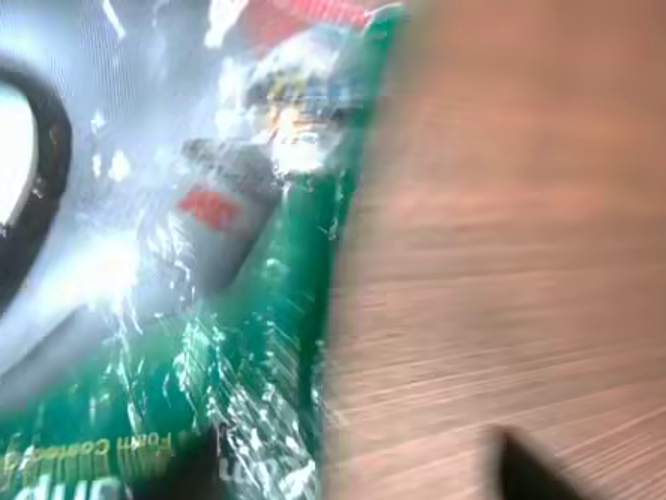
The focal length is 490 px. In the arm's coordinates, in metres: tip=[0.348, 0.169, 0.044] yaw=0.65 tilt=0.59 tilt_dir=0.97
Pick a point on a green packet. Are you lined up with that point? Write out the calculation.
Green packet: at (5, 473)
Spot straight below the gripper: (255, 349)
Error right in the image ~ -0.061 m
Error up in the image ~ -0.016 m
Image right, in the arm's axes = (cos(yaw), sin(yaw)) = (cos(0.65), sin(0.65)) = (0.796, 0.605)
Image up, in the arm's axes = (-sin(yaw), cos(yaw)) = (-0.605, 0.796)
Move = error right * image right + error up * image up = -0.061 * (0.796, 0.605) + (-0.016) * (-0.605, 0.796) = (-0.039, -0.050) m
Goal = tip + move = (0.348, 0.169) + (-0.039, -0.050) = (0.309, 0.119) m
Distance to move = sqrt((-0.039)**2 + (-0.050)**2) = 0.063 m
Lined up (within 0.02 m)? 0.063 >= 0.02, so no
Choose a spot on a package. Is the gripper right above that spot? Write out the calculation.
Package: at (125, 140)
Spot straight below the gripper: (255, 349)
Error right in the image ~ -0.029 m
Error up in the image ~ 0.058 m
Image right, in the arm's axes = (cos(yaw), sin(yaw)) = (cos(0.65), sin(0.65)) = (0.796, 0.605)
Image up, in the arm's axes = (-sin(yaw), cos(yaw)) = (-0.605, 0.796)
Move = error right * image right + error up * image up = -0.029 * (0.796, 0.605) + 0.058 * (-0.605, 0.796) = (-0.058, 0.029) m
Goal = tip + move = (0.348, 0.169) + (-0.058, 0.029) = (0.290, 0.198) m
Distance to move = sqrt((-0.058)**2 + 0.029**2) = 0.065 m
Lined up (within 0.02 m)? 0.065 >= 0.02, so no
